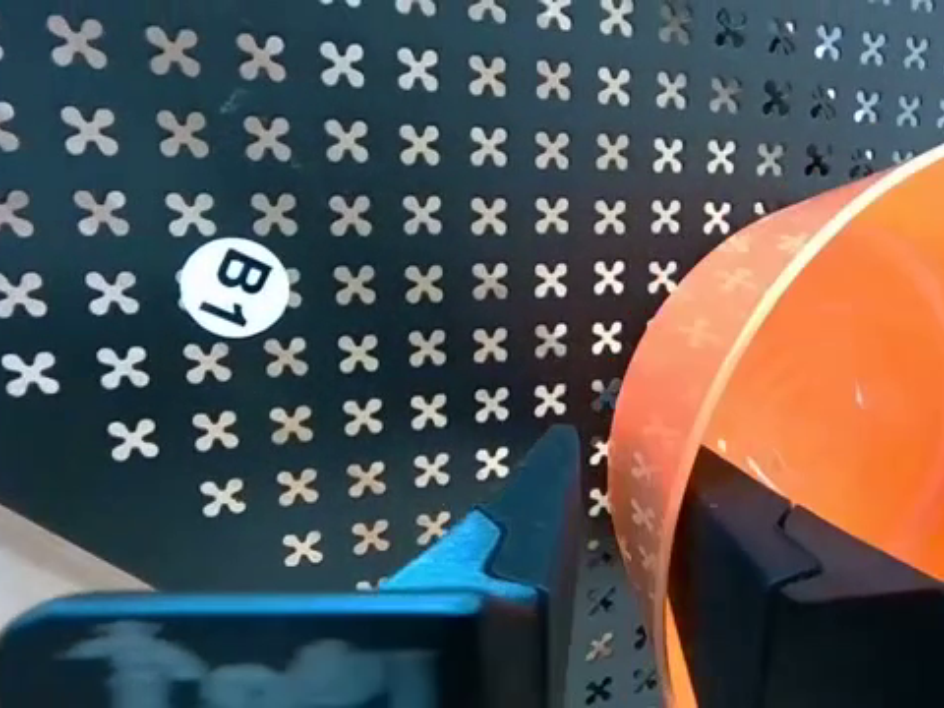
To line the gripper up with the round white sticker at pixel (x=229, y=286), it should move 6.2 cm to the left and 3.1 cm up.
The z-distance from the camera to the round white sticker at pixel (x=229, y=286) is 9.8 cm.
Measured along the approach axis, the fingertips are short of the glossy orange bowl at pixel (x=901, y=412) by 3.4 cm.
The horizontal offset in the image from the tool tip to the glossy orange bowl at pixel (x=901, y=412) is 6.5 cm to the right.
